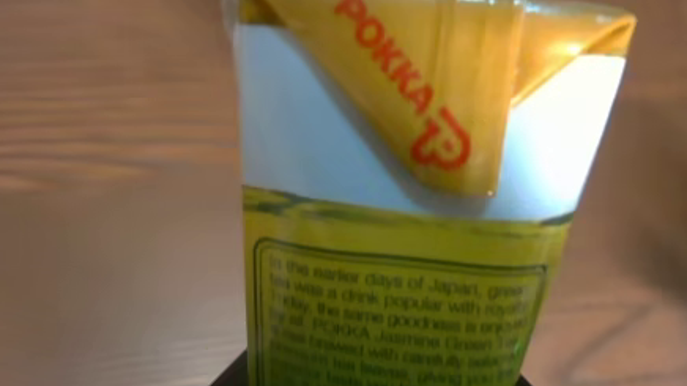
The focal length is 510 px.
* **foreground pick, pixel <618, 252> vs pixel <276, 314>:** pixel <276, 314>
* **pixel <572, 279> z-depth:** 430 mm
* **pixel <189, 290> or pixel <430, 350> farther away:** pixel <189, 290>
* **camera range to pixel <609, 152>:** 436 mm
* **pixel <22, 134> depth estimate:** 381 mm
